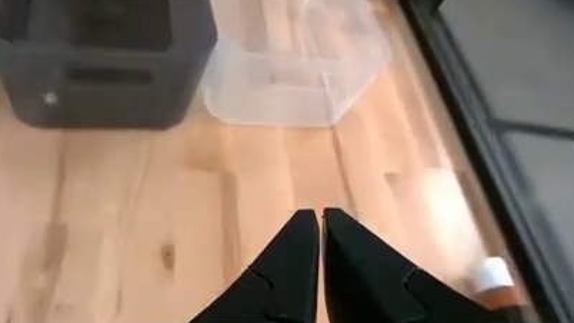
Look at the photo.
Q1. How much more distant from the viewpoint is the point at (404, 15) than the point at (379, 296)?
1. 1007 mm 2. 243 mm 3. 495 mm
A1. 3

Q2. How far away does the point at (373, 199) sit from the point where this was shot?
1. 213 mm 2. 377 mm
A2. 2

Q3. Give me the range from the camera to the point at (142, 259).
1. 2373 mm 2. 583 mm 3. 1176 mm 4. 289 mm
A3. 4

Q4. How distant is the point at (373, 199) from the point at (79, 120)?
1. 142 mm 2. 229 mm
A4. 2

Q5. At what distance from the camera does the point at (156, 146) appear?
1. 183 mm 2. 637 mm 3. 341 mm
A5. 3

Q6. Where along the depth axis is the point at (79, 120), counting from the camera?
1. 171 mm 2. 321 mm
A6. 2

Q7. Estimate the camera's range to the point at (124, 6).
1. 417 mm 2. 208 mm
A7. 1

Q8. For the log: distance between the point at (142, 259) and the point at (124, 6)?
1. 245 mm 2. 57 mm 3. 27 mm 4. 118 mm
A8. 1

